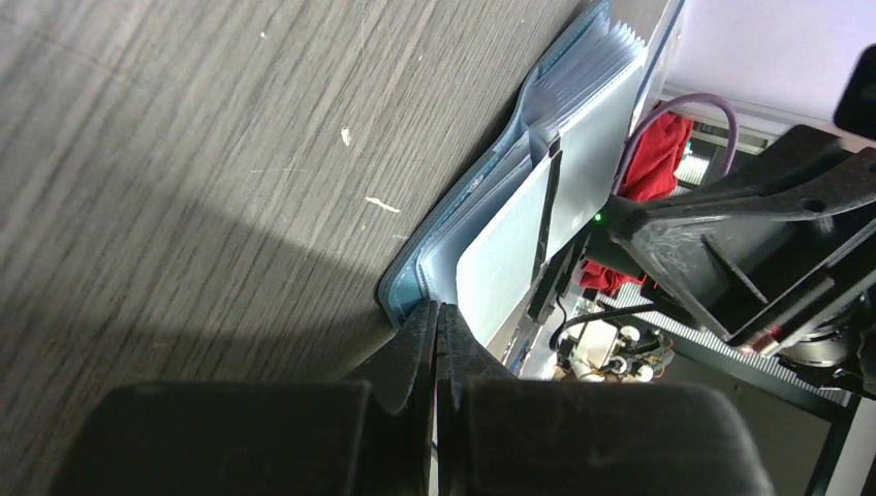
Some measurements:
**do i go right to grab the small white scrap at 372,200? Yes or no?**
no

